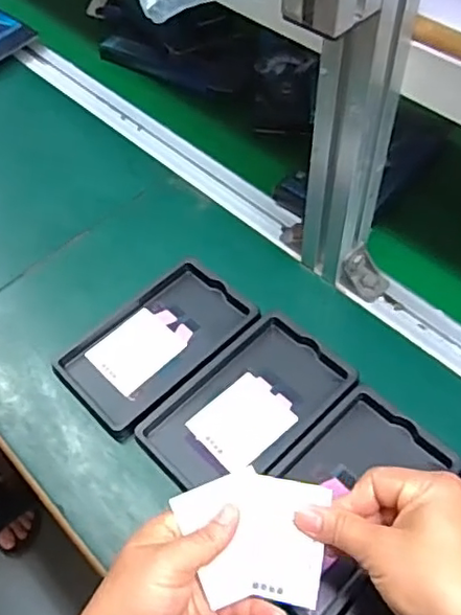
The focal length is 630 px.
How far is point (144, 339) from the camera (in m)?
0.522
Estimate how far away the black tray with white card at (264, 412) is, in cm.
49.1
